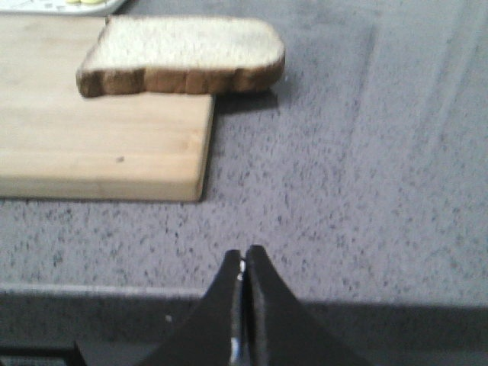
For the fingers to line up with the cutting board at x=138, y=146, the hand should shift 6.0cm to the left.
The camera depth at the cutting board is 20.3cm.
In the gripper frame, the cutting board's up/down displacement from the approach line is 1.3cm up.
